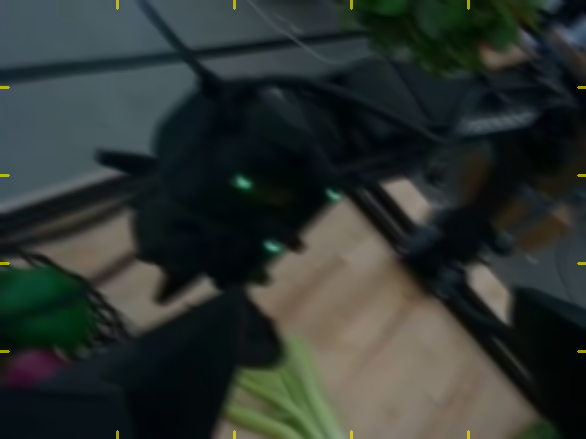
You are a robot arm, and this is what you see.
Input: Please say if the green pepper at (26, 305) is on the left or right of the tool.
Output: left
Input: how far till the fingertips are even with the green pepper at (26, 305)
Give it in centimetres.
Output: 18.8
